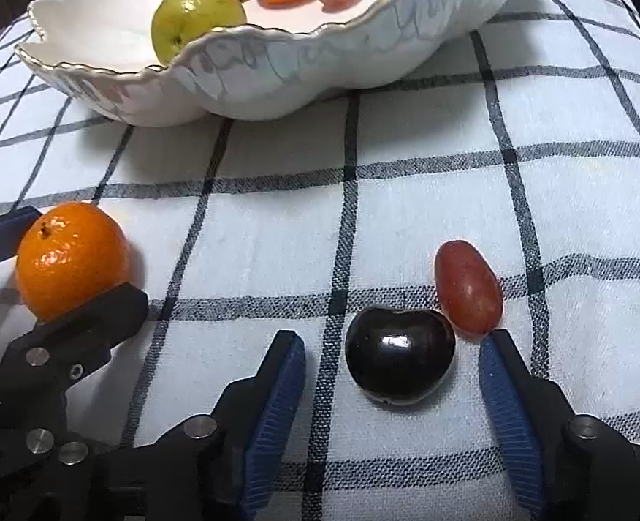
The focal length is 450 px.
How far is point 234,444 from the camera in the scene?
8.2cm

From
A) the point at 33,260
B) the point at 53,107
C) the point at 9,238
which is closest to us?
the point at 33,260

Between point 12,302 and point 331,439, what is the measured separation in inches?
5.92

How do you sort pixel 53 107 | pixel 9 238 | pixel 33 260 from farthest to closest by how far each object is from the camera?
pixel 53 107 > pixel 9 238 > pixel 33 260

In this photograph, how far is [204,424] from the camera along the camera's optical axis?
0.085 meters

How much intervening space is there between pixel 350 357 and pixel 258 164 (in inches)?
3.83

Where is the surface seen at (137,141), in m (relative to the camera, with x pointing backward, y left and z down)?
(-0.205, 0.092, -0.056)

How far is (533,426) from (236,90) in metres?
0.126

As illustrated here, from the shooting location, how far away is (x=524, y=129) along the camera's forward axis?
0.161 meters

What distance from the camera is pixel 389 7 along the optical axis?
0.383 feet

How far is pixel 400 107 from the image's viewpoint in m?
0.182

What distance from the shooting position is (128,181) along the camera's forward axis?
7.53 inches

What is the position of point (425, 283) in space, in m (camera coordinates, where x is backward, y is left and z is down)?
(-0.138, -0.033, 0.007)

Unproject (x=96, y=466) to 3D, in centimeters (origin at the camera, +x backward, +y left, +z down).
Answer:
(-7.5, 4.6, 4.1)

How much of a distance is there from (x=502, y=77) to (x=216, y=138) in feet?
0.435

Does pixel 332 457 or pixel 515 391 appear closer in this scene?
pixel 515 391

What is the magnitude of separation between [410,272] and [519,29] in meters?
0.155

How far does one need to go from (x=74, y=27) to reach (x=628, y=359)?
12.08 inches

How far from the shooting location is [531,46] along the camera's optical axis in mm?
188

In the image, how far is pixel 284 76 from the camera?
0.135 meters

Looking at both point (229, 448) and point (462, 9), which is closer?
point (229, 448)

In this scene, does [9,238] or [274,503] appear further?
[9,238]

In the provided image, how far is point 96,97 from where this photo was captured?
0.477 ft
